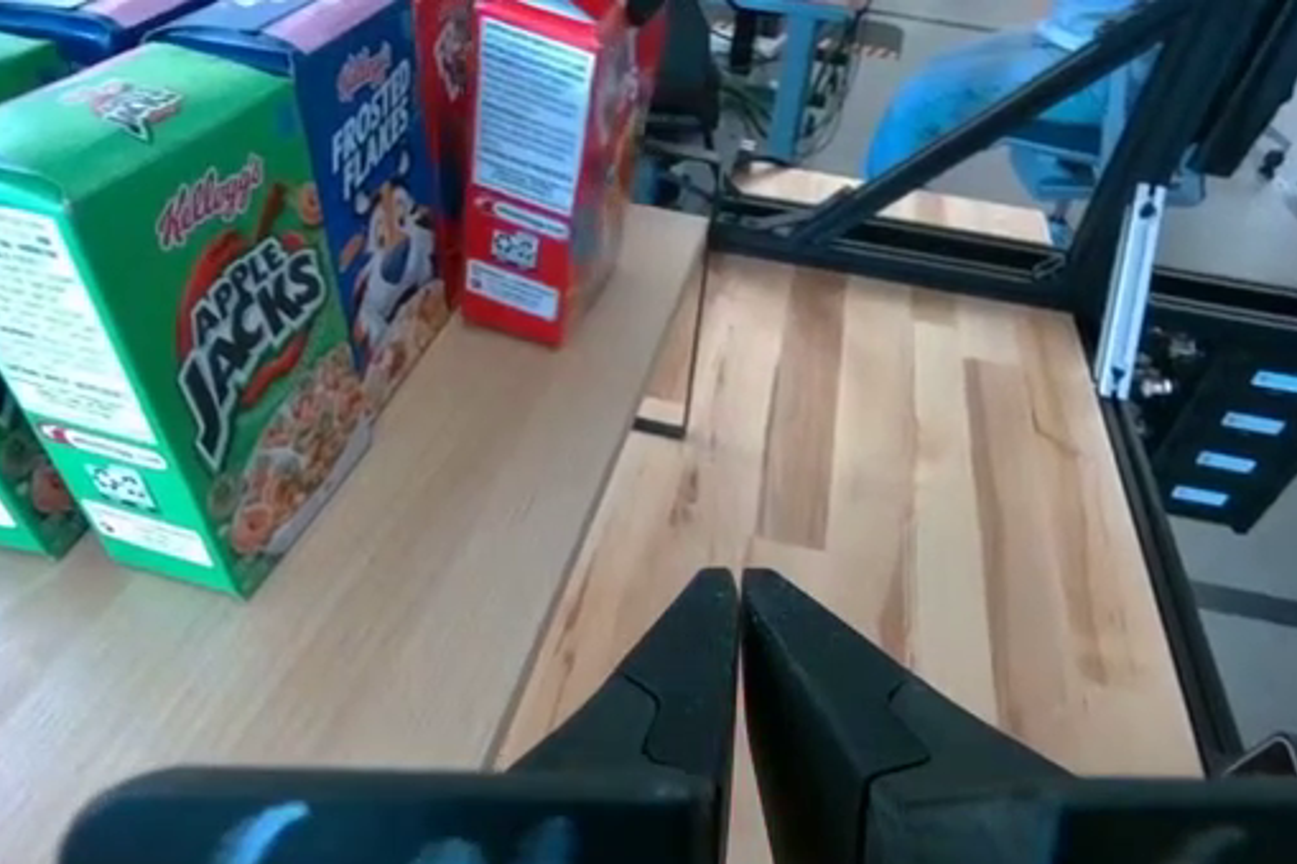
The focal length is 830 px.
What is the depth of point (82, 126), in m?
0.163
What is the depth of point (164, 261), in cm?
17.4
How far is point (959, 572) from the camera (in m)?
0.454
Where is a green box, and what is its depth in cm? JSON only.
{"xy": [108, 205], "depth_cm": 15.8}
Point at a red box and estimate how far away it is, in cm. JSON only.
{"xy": [566, 62], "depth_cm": 26.2}
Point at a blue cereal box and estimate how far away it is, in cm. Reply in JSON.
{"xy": [335, 42], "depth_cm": 21.7}
